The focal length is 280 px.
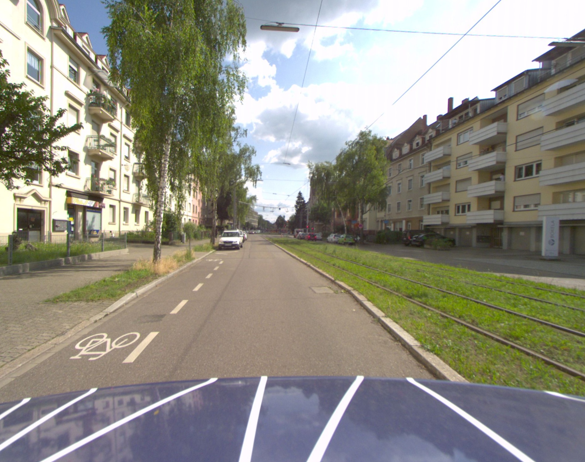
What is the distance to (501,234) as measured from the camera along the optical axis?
3193cm

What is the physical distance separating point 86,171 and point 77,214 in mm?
3420

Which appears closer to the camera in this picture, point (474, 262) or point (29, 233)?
point (29, 233)

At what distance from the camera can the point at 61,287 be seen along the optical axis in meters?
6.82

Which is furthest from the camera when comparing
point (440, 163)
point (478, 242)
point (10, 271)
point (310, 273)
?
point (440, 163)

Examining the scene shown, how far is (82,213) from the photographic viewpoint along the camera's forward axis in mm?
19628

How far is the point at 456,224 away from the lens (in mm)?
36233

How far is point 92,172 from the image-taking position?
2079 centimetres

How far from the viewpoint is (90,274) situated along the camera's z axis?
28.6 feet

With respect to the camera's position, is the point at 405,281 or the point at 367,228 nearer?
the point at 405,281

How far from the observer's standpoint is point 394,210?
51129 mm

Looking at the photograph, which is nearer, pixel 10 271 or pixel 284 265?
pixel 10 271

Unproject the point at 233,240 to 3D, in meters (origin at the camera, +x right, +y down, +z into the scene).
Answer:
(-4.62, 0.76, 21.21)

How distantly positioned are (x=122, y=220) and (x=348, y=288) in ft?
84.2

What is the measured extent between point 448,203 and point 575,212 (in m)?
15.2

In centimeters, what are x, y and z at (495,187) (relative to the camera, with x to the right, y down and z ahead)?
(1921, -415, 2950)

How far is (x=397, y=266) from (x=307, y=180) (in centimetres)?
3527

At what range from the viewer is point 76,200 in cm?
1827

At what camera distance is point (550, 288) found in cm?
1061

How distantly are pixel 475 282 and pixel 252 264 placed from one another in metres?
8.68

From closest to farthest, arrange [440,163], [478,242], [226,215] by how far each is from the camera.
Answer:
[478,242]
[440,163]
[226,215]

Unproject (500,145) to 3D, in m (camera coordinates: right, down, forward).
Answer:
(21.30, -8.85, 32.10)

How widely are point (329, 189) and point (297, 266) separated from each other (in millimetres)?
34063
